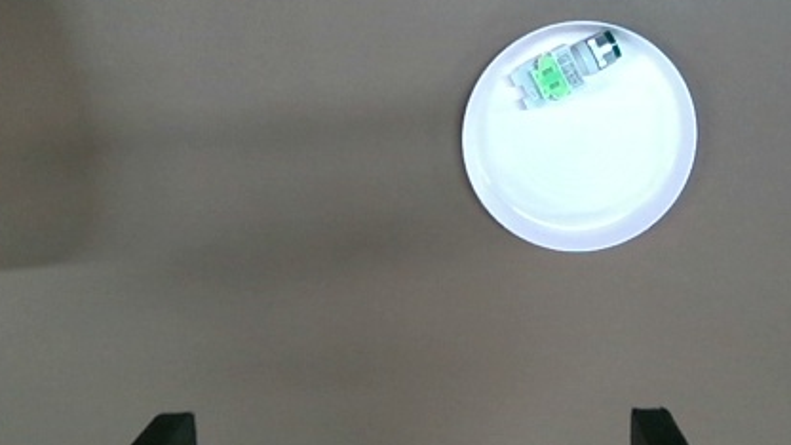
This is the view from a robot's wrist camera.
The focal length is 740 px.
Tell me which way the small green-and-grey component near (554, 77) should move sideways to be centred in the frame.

left

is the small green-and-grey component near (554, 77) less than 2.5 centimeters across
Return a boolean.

False

